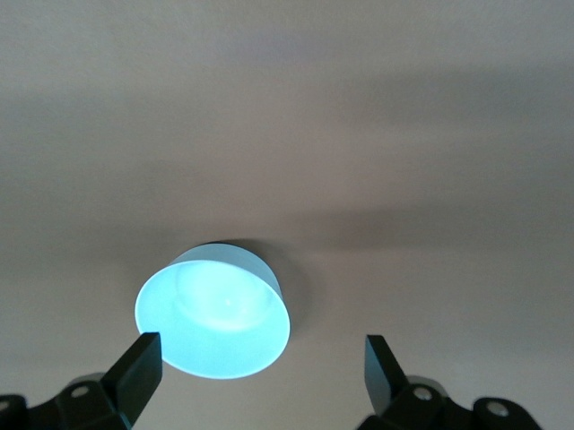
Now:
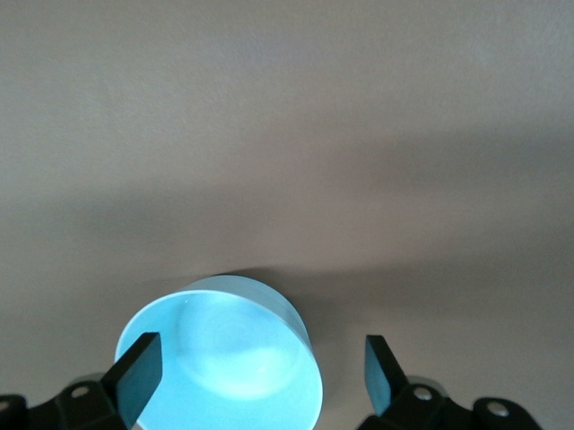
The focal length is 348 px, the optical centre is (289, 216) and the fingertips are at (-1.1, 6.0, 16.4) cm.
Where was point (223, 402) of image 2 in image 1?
[208, 333]
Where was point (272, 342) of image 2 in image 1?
[251, 292]
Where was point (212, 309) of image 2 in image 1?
[204, 268]
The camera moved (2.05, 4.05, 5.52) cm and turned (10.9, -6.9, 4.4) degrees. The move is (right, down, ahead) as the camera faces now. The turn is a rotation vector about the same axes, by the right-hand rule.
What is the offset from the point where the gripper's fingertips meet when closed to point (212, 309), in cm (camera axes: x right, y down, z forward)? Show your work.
In image 1: (204, 268)
Lens distortion: small
Without the rotation = (204, 268) rotated by (-10.9, 6.9, -4.4) degrees = (251, 342)
Shift in x = 251 - 212 = 39 px
Pixels from centre = 251 - 289 = -38 px
Depth = (focal length × move right - pixels from centre × move ahead) / shift = (348 × 2.05 - (-38) × 5.52) / 39 = (713.4 - (-209.76)) / 39 = 923.16 / 39 = 23.7 cm
Right of the camera = (x - centre x) × depth / focal length = (212 - 289) × 23.7 / 348 = -5.2 cm
Down from the camera = (y - centre y) × depth / focal length = (309 - 216) × 23.7 / 348 = 6.3 cm
Offset = (right, down, depth) - fingertips = (-5.2, 6.3, 23.7) - (-1.1, 6.0, 16.4) = (-4.1, 0.3, 7.3) cm
Would the fingertips close on that exact spot? no
